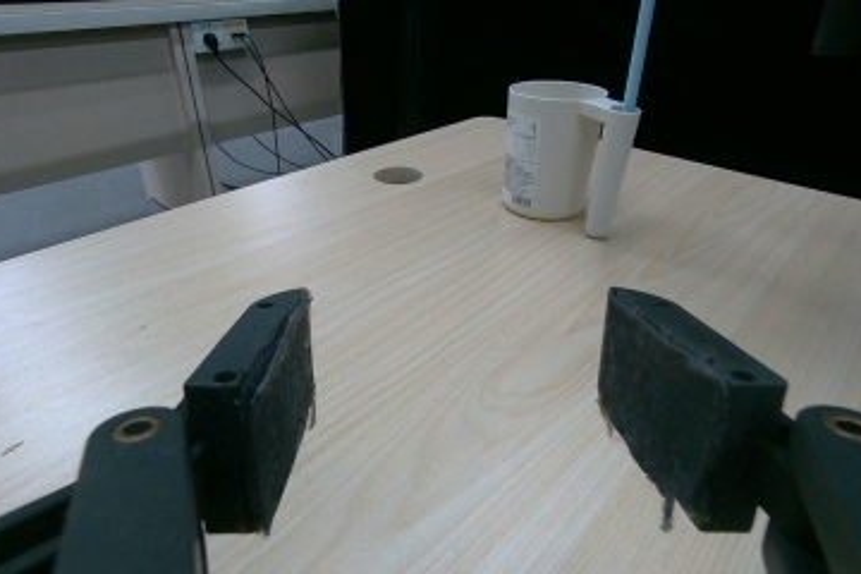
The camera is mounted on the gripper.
Q: width of the cup? Reply in plain English.
A: The cup measures 9.0 centimetres across.
